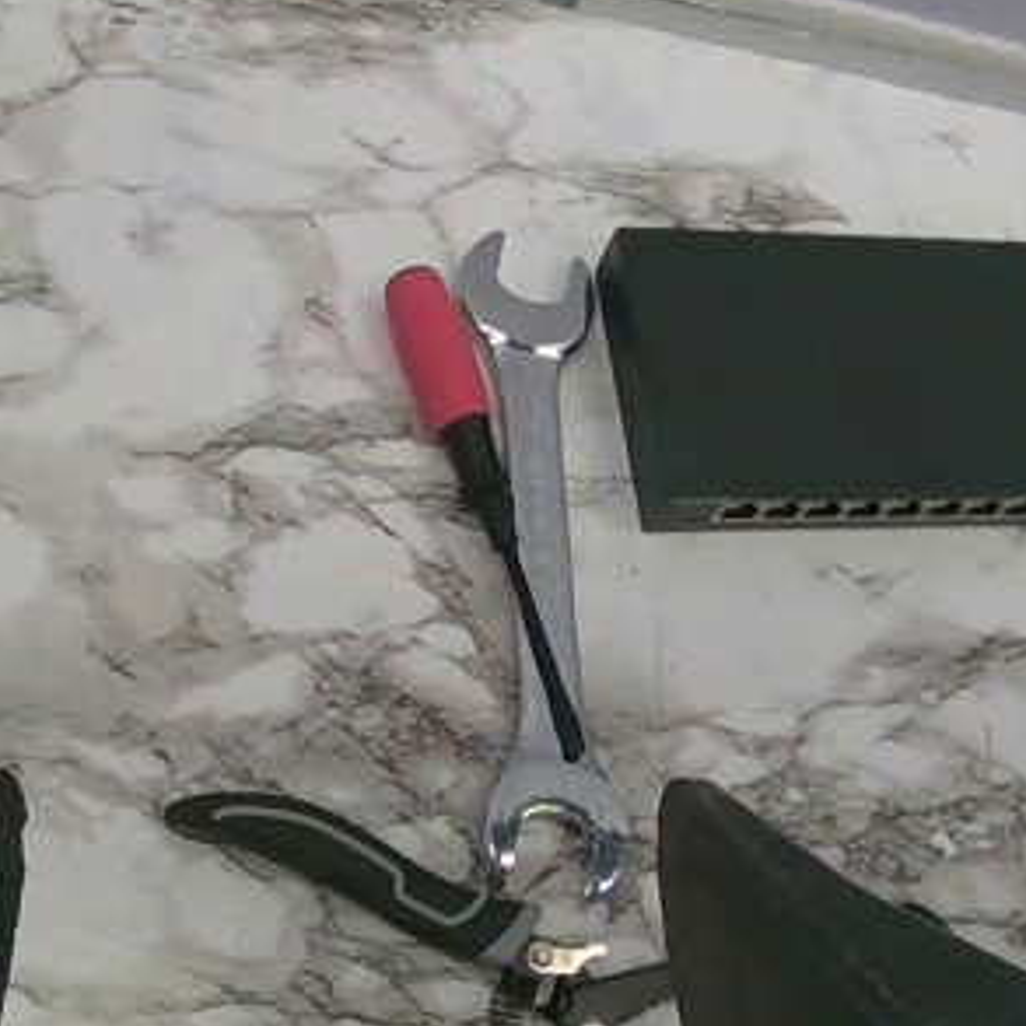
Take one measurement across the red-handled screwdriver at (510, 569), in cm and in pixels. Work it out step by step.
Physical size ≈ 16.5 cm
Edges: (410, 268), (573, 756)
Size in the image = √((573 − 410)² + (756 − 268)²) = 515 px
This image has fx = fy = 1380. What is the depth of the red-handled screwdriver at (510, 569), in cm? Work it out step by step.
Depth = focal length × physical size / size in the image = 1380 × 16.5 / 515 = 44.2 cm
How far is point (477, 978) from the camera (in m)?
0.373
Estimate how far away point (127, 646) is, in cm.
39.0
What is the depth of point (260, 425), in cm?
42.4
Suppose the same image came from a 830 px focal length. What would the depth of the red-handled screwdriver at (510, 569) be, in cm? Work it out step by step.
Depth = focal length × physical size / size in the image = 830 × 16.5 / 515 = 26.6 cm
